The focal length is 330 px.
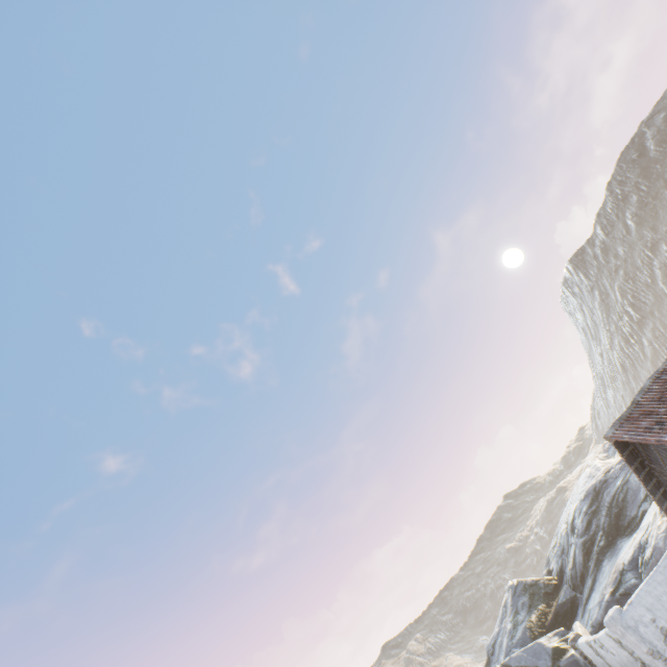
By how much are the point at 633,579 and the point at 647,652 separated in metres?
8.76

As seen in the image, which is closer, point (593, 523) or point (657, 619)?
point (657, 619)

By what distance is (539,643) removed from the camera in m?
18.6

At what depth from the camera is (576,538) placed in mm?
24281

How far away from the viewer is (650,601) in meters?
11.5

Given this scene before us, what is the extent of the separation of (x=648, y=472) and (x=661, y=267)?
310ft

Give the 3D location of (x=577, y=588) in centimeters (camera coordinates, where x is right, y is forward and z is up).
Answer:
(1679, 2291, -1750)

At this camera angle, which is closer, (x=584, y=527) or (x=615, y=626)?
(x=615, y=626)

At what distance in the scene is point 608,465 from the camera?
26.5 meters

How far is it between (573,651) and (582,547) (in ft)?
27.0

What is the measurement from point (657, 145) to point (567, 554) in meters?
101

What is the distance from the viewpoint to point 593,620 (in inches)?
739

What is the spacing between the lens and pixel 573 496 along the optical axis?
29.0 m

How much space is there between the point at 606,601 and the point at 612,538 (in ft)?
19.8

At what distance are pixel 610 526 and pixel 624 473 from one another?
13.2 ft

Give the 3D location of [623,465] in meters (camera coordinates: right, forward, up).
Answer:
(21.51, 24.72, -9.77)

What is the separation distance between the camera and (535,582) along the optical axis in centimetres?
2548

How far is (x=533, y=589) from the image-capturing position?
81.9 feet

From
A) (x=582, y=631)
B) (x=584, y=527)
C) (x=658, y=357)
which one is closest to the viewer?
(x=582, y=631)

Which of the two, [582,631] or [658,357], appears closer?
[582,631]

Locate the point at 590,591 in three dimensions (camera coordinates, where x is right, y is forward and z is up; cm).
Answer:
(1645, 2136, -1652)

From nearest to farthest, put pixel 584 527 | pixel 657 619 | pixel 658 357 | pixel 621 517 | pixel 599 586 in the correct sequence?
pixel 657 619
pixel 599 586
pixel 621 517
pixel 584 527
pixel 658 357

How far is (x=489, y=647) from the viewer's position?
84.3ft
